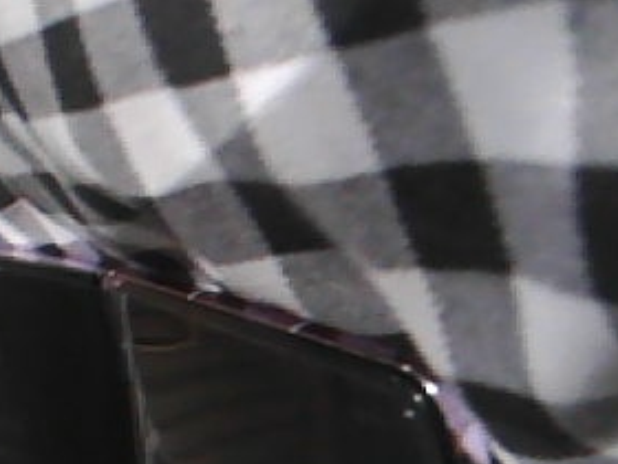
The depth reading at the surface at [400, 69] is 83 mm.
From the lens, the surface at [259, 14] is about 89 mm away.
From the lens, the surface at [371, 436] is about 119 mm away.
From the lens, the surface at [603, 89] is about 73 mm away.
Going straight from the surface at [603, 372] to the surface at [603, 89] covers 23 mm.
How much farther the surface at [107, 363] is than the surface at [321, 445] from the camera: 34 mm.
